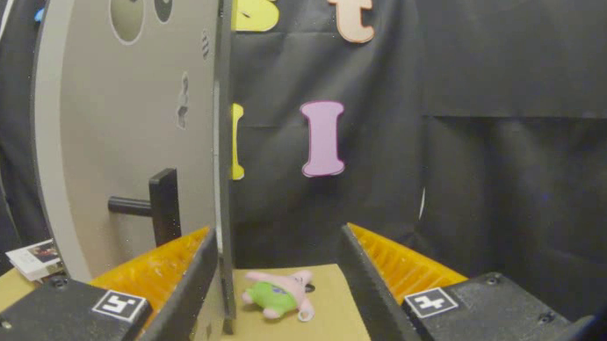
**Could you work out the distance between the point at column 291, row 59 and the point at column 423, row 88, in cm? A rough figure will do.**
60 centimeters

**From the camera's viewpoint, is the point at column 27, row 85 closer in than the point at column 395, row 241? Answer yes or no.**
yes

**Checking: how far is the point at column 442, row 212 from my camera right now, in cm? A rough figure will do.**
112 centimeters

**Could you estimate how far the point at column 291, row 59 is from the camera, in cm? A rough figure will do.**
104 centimeters

